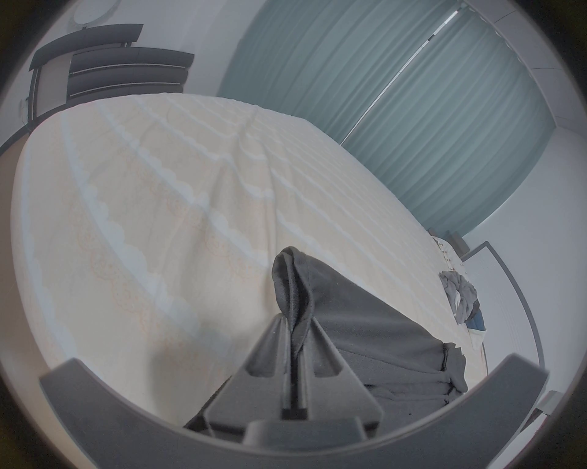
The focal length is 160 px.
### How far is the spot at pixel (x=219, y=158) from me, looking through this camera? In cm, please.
19.0 centimeters

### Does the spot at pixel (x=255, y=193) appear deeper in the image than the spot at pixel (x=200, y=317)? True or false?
true

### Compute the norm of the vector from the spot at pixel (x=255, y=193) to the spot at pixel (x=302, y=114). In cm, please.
160.7 centimeters

